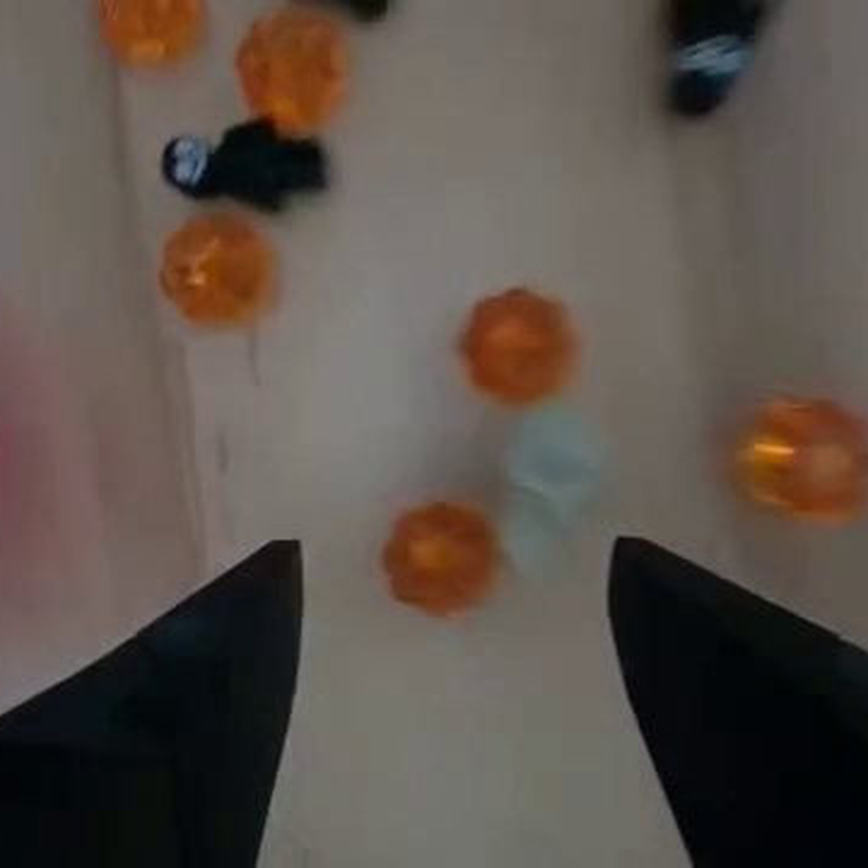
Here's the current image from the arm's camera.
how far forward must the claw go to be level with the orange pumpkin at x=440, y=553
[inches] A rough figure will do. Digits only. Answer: 2
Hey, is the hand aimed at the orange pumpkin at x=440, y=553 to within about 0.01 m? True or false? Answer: False.
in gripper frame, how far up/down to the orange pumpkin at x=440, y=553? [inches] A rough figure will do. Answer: down 1
